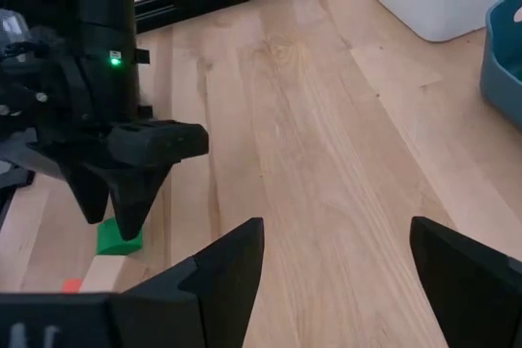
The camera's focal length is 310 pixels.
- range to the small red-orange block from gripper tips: 26.0 cm.
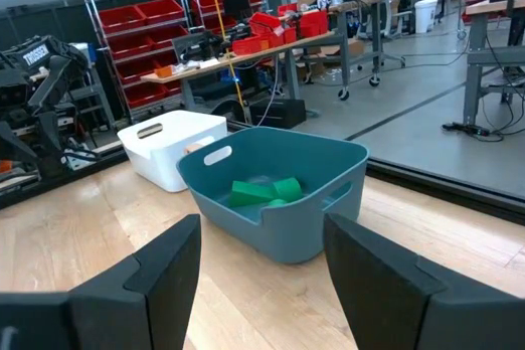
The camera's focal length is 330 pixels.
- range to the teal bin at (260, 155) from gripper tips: 35.5 cm.
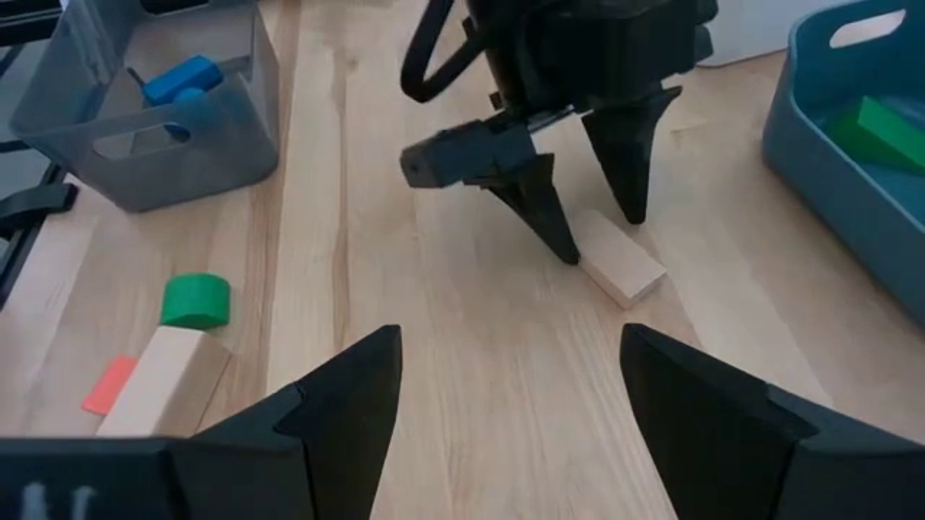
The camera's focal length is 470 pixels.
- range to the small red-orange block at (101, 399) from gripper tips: 24.8 cm.
